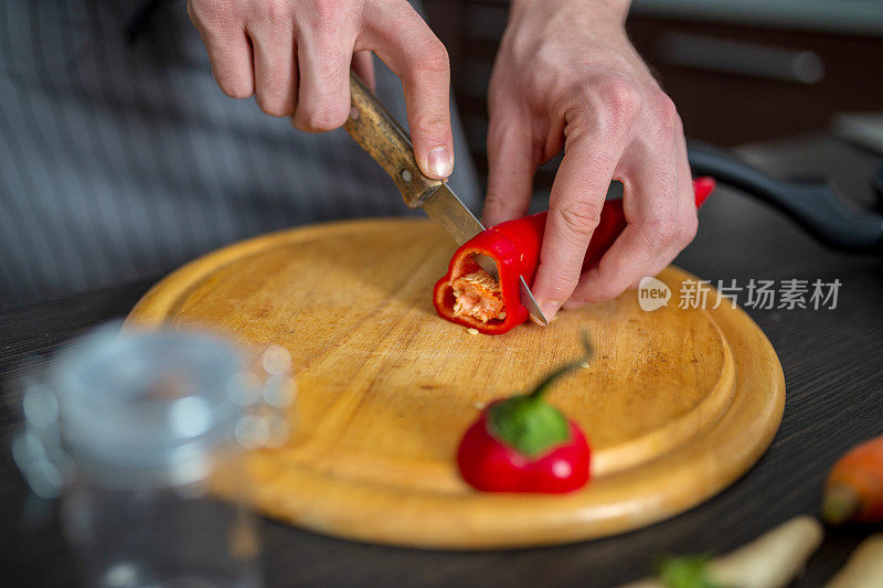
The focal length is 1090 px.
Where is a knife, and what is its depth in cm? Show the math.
Location: (412, 177)
Edge pixels: (350, 73), (542, 322)
Size in the image = √((542 − 350)² + (322 − 73)²) = 314 px
Real size ≈ 14.1 cm
Depth = focal length × real size / size in the image = 1090 × 14.1 / 314 = 48.9 cm
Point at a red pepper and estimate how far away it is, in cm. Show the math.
Location: (525, 259)
Edge pixels: (433, 301), (711, 178)
Size in the image = √((711 − 433)² + (301 − 178)²) = 304 px
Real size ≈ 13.4 cm
Depth = focal length × real size / size in the image = 1090 × 13.4 / 304 = 48.0 cm
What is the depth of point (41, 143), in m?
0.597
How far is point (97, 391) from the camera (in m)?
0.298
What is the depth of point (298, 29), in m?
0.459
